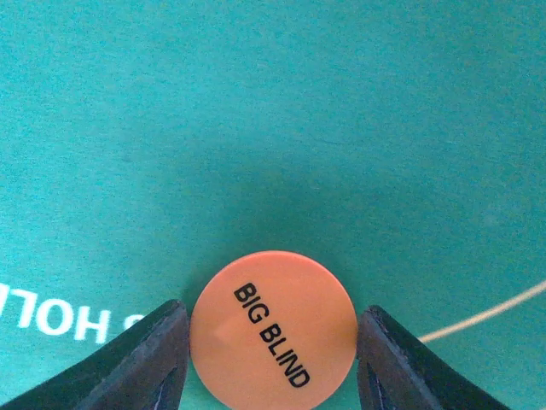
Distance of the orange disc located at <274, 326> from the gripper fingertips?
Estimated at 0.2 in.
